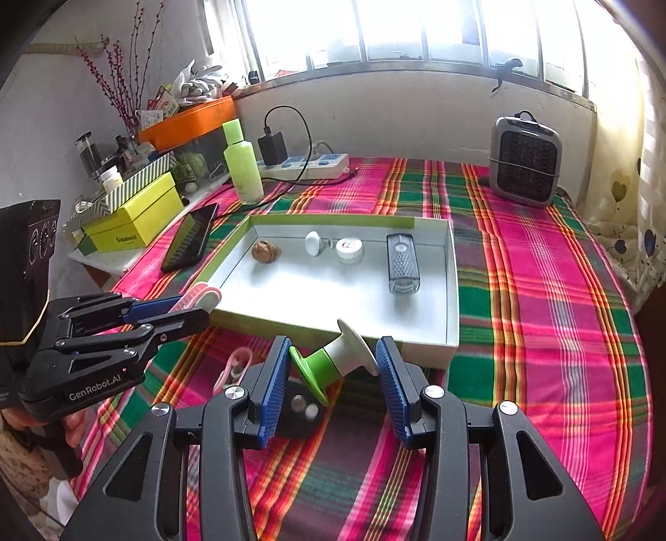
Question: Does pixel (214, 349) appear closer to the camera than pixel (439, 253) in this picture? Answer in JSON.
Answer: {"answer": true}

Question: What's the depth of pixel (228, 417) in this frame, in centimeters? No need to be exact. Answer in JSON.
Answer: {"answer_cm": 6}

Question: Is pixel (364, 115) at a shallower depth than pixel (547, 327)? Answer in JSON.
Answer: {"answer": false}

Question: Estimate depth: pixel (533, 249). Use centimeters. No need to be exact. Answer in JSON.
Answer: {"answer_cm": 24}

Question: How far is pixel (533, 249) from pixel (547, 327), in centimeters? No need to be exact. Answer in JSON.
Answer: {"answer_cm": 12}

Question: How far does pixel (399, 64) lie from the point of view of this shot, in centimeters? No need to be exact. Answer in JSON.
Answer: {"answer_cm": 40}

